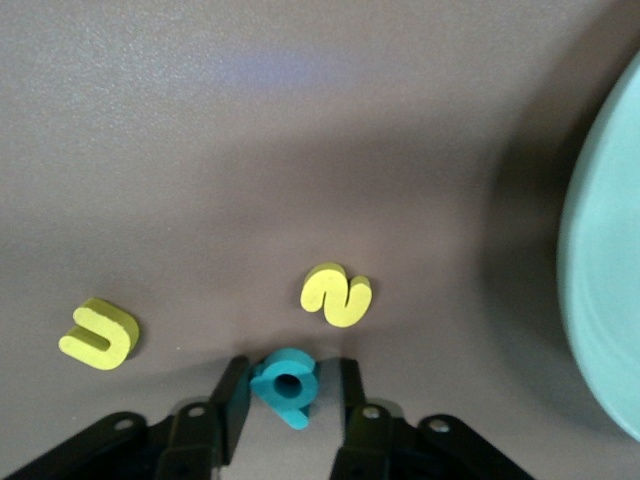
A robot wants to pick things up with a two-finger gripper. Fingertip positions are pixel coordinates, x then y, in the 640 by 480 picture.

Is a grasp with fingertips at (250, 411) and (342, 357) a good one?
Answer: Yes

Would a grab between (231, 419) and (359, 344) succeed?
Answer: Yes

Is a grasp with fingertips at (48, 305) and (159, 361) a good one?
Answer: Yes

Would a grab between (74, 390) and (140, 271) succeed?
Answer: Yes

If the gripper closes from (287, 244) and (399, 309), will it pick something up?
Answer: Yes

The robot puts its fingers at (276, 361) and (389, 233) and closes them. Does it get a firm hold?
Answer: No

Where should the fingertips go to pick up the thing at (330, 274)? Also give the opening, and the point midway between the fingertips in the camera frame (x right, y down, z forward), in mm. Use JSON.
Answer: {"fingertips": [[314, 336], [357, 245]], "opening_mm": 41, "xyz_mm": [5, 19, 146]}

